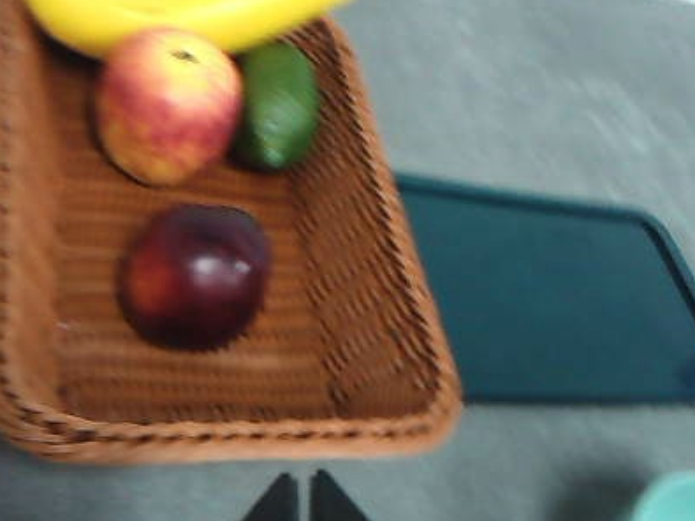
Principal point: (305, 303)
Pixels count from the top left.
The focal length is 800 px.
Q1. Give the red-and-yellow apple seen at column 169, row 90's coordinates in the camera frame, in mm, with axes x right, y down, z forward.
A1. (-62, -98, 367)

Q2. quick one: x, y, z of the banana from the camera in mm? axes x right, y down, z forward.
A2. (-32, -156, 415)

